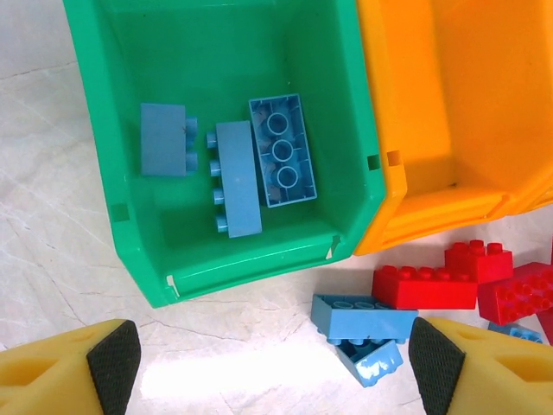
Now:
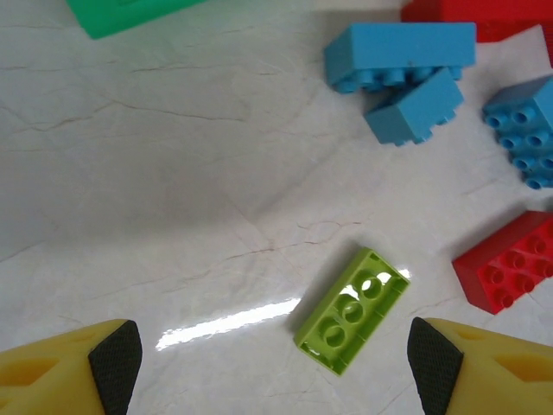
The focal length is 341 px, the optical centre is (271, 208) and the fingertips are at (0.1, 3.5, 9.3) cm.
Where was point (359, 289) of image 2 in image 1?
out of view
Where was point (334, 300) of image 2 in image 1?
out of view
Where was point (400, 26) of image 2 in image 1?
[365, 310]
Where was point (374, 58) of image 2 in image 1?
[344, 331]
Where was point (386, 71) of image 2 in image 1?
[351, 339]
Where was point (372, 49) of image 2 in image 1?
[344, 325]
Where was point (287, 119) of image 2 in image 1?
[277, 342]
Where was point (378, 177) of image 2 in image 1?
[335, 387]
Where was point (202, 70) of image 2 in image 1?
[223, 304]
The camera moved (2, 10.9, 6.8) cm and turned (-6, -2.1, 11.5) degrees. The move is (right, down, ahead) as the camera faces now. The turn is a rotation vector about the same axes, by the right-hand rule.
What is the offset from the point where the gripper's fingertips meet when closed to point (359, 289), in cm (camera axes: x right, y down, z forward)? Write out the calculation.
Same point in image 1: out of view, so can't triangulate
Depth by eye: about 18.1 cm
Right of the camera = (x - centre x) * depth / focal length = (359 - 271) * 18.1 / 341 = 4.7 cm
Down from the camera = (y - centre y) * depth / focal length = (289 - 208) * 18.1 / 341 = 4.3 cm
Offset = (right, down, depth) - fingertips = (4.7, 4.3, 18.1) - (0.1, 3.5, 9.3) = (4.6, 0.8, 8.8) cm
Would closing now pinch that exact spot? no
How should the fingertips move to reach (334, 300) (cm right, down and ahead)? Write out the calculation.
Same point in image 1: out of view, so can't triangulate
Depth by eye: about 17.5 cm
Right of the camera = (x - centre x) * depth / focal length = (334 - 271) * 17.5 / 341 = 3.2 cm
Down from the camera = (y - centre y) * depth / focal length = (300 - 208) * 17.5 / 341 = 4.7 cm
Offset = (right, down, depth) - fingertips = (3.2, 4.7, 17.5) - (0.1, 3.5, 9.3) = (3.1, 1.2, 8.2) cm
Would closing now pinch that exact spot? no
